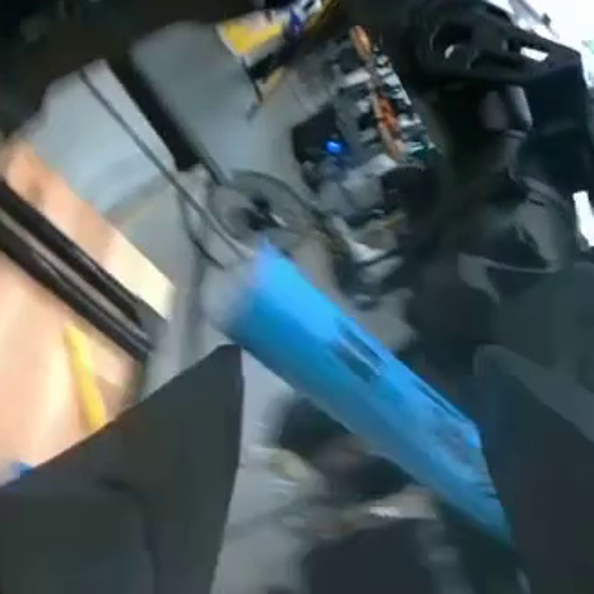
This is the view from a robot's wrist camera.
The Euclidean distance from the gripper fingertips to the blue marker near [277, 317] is 2cm.
